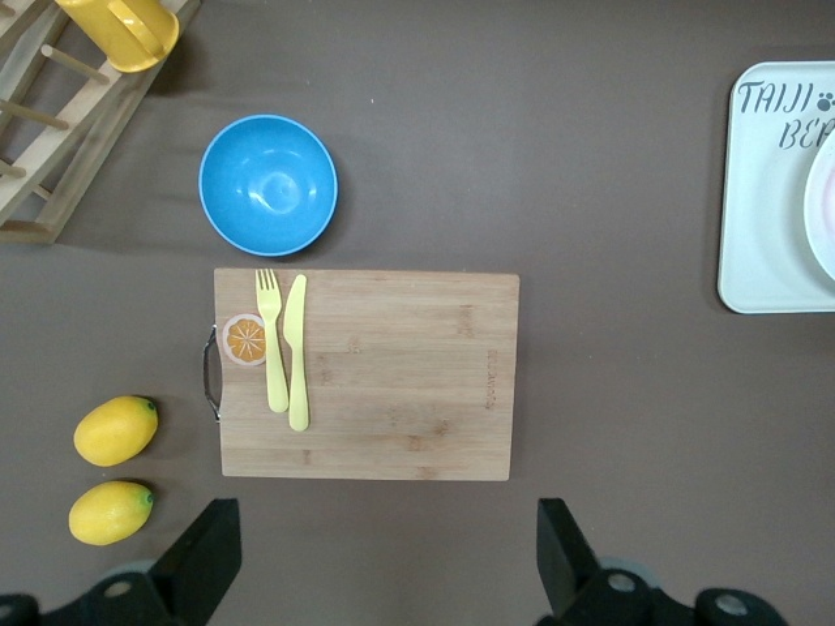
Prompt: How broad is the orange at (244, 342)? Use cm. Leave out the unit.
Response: 4.8

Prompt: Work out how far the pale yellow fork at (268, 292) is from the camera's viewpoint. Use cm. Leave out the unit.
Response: 54.3

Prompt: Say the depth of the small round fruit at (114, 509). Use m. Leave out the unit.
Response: 0.537

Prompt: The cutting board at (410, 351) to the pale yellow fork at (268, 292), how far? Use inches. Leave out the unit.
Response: 6.5

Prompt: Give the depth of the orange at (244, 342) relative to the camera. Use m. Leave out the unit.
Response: 0.551

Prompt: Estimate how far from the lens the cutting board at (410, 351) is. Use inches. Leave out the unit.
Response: 22.0

